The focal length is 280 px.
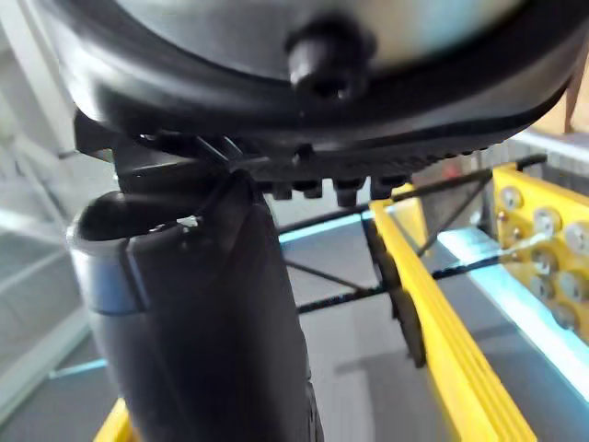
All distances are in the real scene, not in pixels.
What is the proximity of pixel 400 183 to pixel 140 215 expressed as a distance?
7.5 centimetres

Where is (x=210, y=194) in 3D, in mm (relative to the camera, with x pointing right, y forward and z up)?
(-20, 63, 7)

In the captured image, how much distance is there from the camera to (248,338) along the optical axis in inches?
2.52

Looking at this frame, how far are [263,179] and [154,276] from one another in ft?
0.13

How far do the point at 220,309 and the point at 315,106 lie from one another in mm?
45

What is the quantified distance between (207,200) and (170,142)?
0.60 inches

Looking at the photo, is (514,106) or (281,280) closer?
(514,106)

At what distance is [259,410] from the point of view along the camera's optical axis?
0.07 meters

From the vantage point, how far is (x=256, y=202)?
72 mm

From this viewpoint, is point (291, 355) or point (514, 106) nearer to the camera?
point (514, 106)

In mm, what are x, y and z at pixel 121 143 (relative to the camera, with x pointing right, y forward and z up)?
(-41, 65, 19)

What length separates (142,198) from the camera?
6.6cm

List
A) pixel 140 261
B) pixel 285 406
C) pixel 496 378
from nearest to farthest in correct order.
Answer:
pixel 140 261 < pixel 285 406 < pixel 496 378

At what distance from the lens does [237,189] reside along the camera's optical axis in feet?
0.22

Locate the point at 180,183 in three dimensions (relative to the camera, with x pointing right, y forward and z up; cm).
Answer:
(-2.8, 6.6, 1.0)

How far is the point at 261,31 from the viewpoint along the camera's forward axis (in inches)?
1.70

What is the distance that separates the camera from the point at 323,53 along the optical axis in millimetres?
44

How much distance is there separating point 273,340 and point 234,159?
0.154 ft

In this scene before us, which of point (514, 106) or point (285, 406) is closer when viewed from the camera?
point (514, 106)

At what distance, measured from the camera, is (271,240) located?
78mm

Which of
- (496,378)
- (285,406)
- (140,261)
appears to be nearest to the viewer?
(140,261)

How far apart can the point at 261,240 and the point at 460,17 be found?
0.193 ft

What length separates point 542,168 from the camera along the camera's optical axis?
2.677 ft
